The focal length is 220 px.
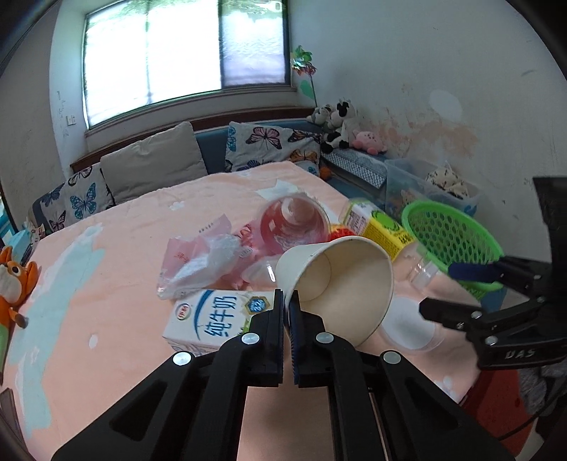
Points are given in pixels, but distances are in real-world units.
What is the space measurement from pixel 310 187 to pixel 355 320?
1.313 ft

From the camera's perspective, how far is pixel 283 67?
1.68m

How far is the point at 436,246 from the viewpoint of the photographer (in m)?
0.46

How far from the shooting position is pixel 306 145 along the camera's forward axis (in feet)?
4.13

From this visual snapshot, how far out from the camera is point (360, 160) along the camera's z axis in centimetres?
112.6

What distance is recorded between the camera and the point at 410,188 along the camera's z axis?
0.79 meters

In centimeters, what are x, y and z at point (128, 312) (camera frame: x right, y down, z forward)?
(-20.6, 9.4, 22.6)

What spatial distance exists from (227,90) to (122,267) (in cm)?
191.4

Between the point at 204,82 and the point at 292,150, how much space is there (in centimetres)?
122.5

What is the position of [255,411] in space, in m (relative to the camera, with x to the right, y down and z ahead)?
(-0.024, 0.147, 0.146)

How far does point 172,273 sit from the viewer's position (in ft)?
0.67

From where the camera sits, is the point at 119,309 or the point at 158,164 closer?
the point at 119,309

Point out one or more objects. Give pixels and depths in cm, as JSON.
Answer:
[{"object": "pink blanket", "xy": [124, 248], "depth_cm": 33.5}, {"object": "milk carton", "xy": [209, 316], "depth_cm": 18.4}, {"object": "white paper cup", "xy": [337, 280], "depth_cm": 16.7}]

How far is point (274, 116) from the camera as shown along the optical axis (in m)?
1.50

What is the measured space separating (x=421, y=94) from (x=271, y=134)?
897 mm

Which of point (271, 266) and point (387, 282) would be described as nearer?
point (387, 282)

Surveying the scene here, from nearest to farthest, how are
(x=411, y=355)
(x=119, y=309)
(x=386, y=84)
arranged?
1. (x=411, y=355)
2. (x=119, y=309)
3. (x=386, y=84)

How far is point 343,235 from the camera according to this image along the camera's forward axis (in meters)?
0.27
